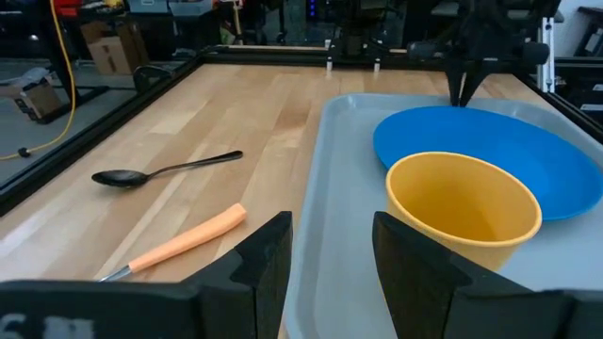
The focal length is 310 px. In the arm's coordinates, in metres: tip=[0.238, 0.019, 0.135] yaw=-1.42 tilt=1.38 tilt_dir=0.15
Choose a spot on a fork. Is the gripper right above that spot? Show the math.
Fork: at (180, 246)
Going straight down, the gripper lands: below the image
Gap right in the image ≈ -0.117 m
Gap up in the image ≈ 0.110 m
Image right, in the arm's axes = (cos(yaw), sin(yaw)) = (cos(-1.42), sin(-1.42)) = (0.150, -0.989)
Image up, in the arm's axes = (-sin(yaw), cos(yaw)) = (0.989, 0.150)
Move = gap right × image right + gap up × image up = -0.117 × (0.150, -0.989) + 0.110 × (0.989, 0.150) = (0.091, 0.132) m
Target = tip + move = (0.238, 0.019) + (0.091, 0.132) = (0.329, 0.151) m
Distance to move = √(0.091² + 0.132²) = 0.160 m
Lined up (within 0.02 m)? 0.160 ≥ 0.02, so no
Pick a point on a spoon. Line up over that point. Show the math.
Spoon: at (121, 178)
Going straight down, the gripper lands: below the image
Gap right in the image ≈ -0.213 m
Gap up in the image ≈ 0.201 m
Image right, in the arm's axes = (cos(yaw), sin(yaw)) = (cos(-1.42), sin(-1.42)) = (0.150, -0.989)
Image up, in the arm's axes = (-sin(yaw), cos(yaw)) = (0.989, 0.150)
Move = gap right × image right + gap up × image up = -0.213 × (0.150, -0.989) + 0.201 × (0.989, 0.150) = (0.167, 0.241) m
Target = tip + move = (0.238, 0.019) + (0.167, 0.241) = (0.405, 0.260) m
Distance to move = √(0.167² + 0.241²) = 0.293 m
Already lined up (within 0.02 m)? 0.293 ≥ 0.02, so no
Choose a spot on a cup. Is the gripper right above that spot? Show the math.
Cup: at (464, 209)
Going straight down, the gripper lands: below the image
Gap right in the image ≈ 0.100 m
Gap up in the image ≈ 0.081 m
Image right, in the arm's axes = (cos(yaw), sin(yaw)) = (cos(-1.42), sin(-1.42)) = (0.150, -0.989)
Image up, in the arm's axes = (-sin(yaw), cos(yaw)) = (0.989, 0.150)
Move = gap right × image right + gap up × image up = 0.100 × (0.150, -0.989) + 0.081 × (0.989, 0.150) = (0.095, -0.087) m
Target = tip + move = (0.238, 0.019) + (0.095, -0.087) = (0.333, -0.068) m
Distance to move = √(0.095² + (-0.087)²) = 0.129 m
Lined up (within 0.02 m)? 0.129 ≥ 0.02, so no
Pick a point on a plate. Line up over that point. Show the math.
Plate: at (528, 155)
Going straight down, the gripper lands: below the image
Gap right in the image ≈ 0.271 m
Gap up in the image ≈ 0.249 m
Image right, in the arm's axes = (cos(yaw), sin(yaw)) = (cos(-1.42), sin(-1.42)) = (0.150, -0.989)
Image up, in the arm's axes = (-sin(yaw), cos(yaw)) = (0.989, 0.150)
Move = gap right × image right + gap up × image up = 0.271 × (0.150, -0.989) + 0.249 × (0.989, 0.150) = (0.287, -0.231) m
Target = tip + move = (0.238, 0.019) + (0.287, -0.231) = (0.525, -0.212) m
Distance to move = √(0.287² + (-0.231)²) = 0.368 m
Already lined up (within 0.02 m)? 0.368 ≥ 0.02, so no
